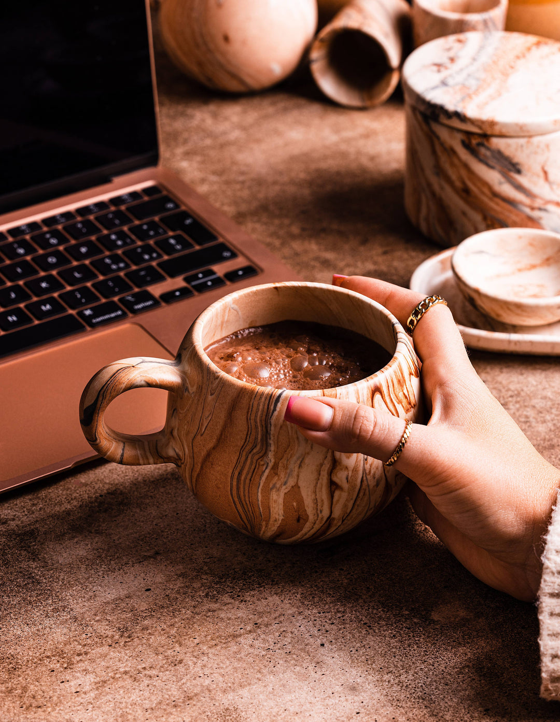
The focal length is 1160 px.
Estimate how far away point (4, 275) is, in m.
0.611
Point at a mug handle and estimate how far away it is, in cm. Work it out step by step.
Pixel: (110, 391)
Endpoints: (120, 462), (137, 356)
Size in the image = sqrt((137 - 120)^2 + (462 - 356)^2) = 107 px
True size ≈ 4.0 cm
Depth = focal length * true size / size in the image = 1160 * 4.0 / 107 = 43.4 cm
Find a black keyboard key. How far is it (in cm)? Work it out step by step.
Pixel: (196, 260)
Endpoints: (161, 269), (234, 251)
Size in the image = sqrt((234 - 161)^2 + (269 - 251)^2) = 75 px
True size ≈ 4.0 cm
Depth = focal length * true size / size in the image = 1160 * 4.0 / 75 = 61.9 cm
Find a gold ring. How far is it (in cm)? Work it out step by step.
Pixel: (400, 444)
Endpoints: (387, 468), (411, 422)
Size in the image = sqrt((411 - 387)^2 + (468 - 422)^2) = 52 px
True size ≈ 1.9 cm
Depth = focal length * true size / size in the image = 1160 * 1.9 / 52 = 42.4 cm
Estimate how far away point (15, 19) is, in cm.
62.4
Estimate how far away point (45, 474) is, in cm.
49.9
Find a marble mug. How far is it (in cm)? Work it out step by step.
Pixel: (253, 424)
Endpoints: (80, 418), (413, 418)
Size in the image = 413 - 80 = 333 px
True size ≈ 12.4 cm
Depth = focal length * true size / size in the image = 1160 * 12.4 / 333 = 43.2 cm
